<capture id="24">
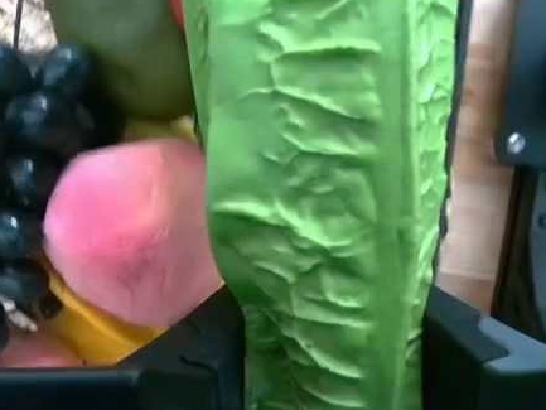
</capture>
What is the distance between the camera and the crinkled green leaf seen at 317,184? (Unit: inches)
2.5 inches

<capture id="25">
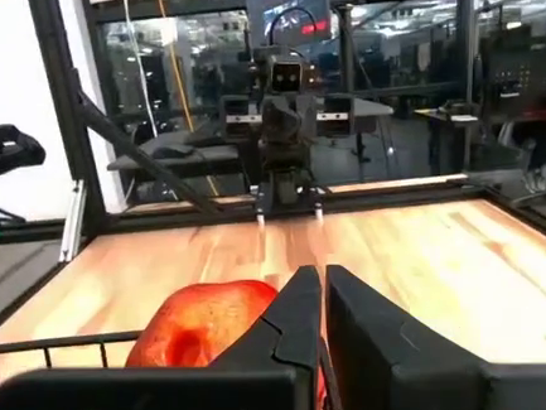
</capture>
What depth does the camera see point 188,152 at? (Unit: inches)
43.1 inches

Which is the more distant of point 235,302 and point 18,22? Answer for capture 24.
point 18,22

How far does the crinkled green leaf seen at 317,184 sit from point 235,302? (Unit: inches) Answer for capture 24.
1.2 inches

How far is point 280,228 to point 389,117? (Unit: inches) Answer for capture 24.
0.9 inches

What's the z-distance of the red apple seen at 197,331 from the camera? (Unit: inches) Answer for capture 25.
4.9 inches

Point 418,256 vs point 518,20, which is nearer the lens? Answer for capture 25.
point 418,256

